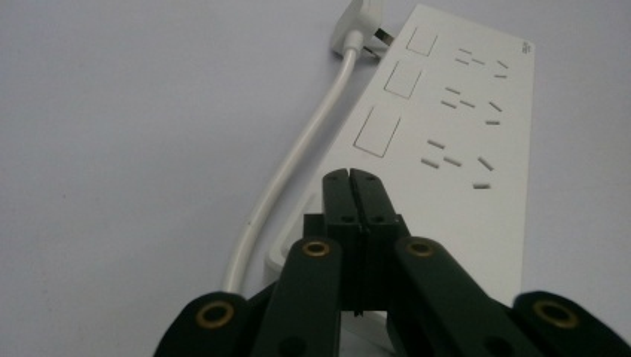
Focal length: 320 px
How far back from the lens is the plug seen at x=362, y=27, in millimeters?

195 millimeters

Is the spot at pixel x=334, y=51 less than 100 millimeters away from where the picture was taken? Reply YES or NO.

NO

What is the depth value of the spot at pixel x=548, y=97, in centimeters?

21.9 centimeters

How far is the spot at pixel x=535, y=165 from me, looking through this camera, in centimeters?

17.9 centimeters

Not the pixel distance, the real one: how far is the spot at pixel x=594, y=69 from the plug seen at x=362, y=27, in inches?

7.7 inches

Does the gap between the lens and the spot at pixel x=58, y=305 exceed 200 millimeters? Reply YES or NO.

NO

